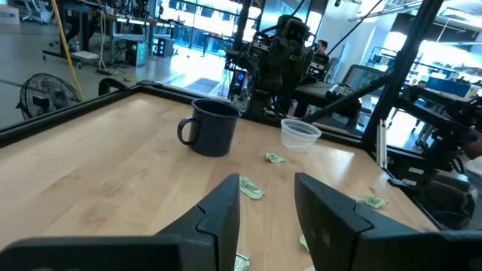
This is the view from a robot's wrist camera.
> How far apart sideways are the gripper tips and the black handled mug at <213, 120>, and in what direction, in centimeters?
Left by 6.7cm
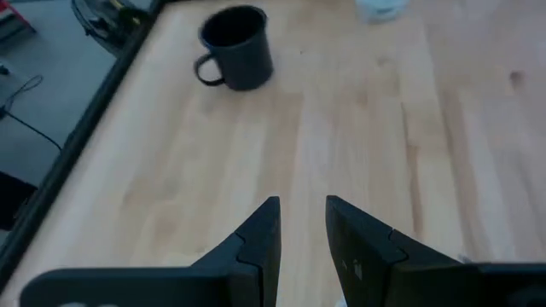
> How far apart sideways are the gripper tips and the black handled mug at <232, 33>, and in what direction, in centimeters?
Left by 7.9cm
